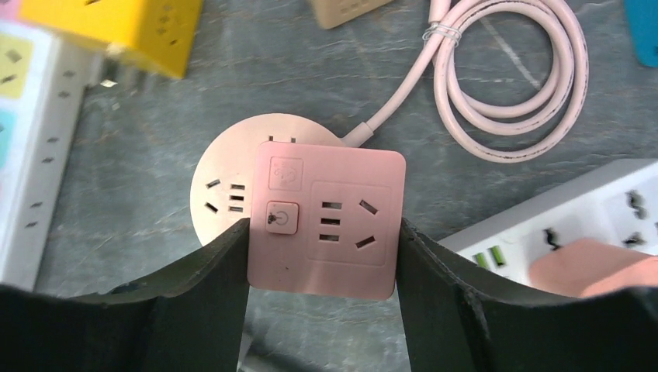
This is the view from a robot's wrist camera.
Prompt: After releasing the pink cube adapter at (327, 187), which way in the camera image should the wrist move to get to the yellow cube at (143, 30), right or left?
Response: left

Prompt: If a laser pointer held at the pink cube adapter put its dot on the yellow cube at (143, 30), in which direction across the image was it shining, left or right?
Response: left

